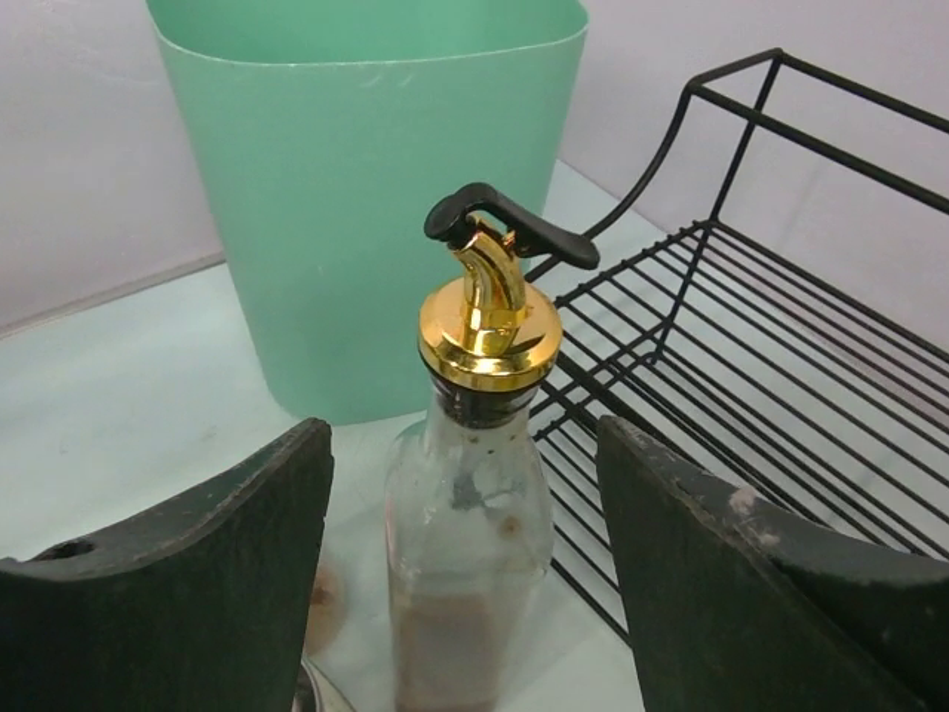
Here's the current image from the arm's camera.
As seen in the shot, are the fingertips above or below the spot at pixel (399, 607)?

Above.

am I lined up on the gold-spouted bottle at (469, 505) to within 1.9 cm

No.

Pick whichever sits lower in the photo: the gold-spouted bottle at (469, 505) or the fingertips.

The gold-spouted bottle at (469, 505).

